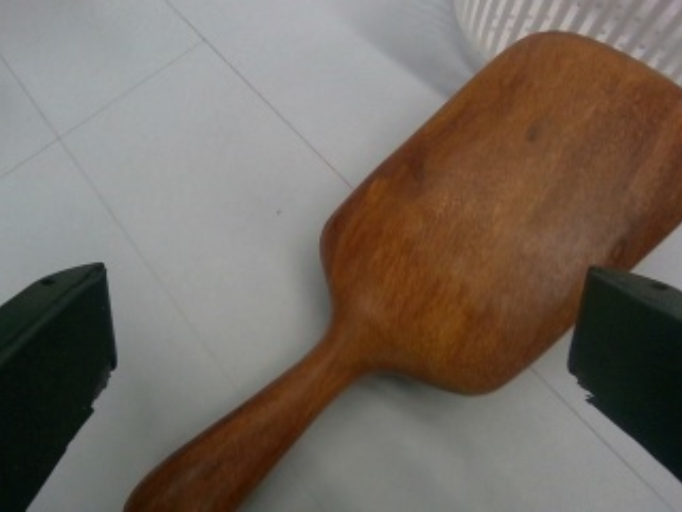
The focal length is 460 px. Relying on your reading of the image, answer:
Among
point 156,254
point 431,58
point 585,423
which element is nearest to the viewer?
point 585,423

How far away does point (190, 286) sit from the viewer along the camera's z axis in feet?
0.64

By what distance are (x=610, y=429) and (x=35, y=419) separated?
18.2 centimetres

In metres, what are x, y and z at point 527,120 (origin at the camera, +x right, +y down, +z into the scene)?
(0.061, -0.045, 0.159)

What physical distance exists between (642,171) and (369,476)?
5.32 inches

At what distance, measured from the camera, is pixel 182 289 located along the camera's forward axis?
194 millimetres

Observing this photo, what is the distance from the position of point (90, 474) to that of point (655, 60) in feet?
0.86

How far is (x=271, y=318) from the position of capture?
0.19m

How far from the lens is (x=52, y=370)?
66 millimetres

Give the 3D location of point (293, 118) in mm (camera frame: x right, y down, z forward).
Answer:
(-24, -67, 223)

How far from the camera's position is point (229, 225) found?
204 mm

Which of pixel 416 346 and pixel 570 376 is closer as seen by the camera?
pixel 416 346

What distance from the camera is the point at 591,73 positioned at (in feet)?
0.53

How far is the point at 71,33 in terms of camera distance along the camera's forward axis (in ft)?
0.81

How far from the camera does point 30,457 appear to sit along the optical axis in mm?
62

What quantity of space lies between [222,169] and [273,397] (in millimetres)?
111

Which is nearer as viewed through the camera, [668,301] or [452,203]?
[668,301]
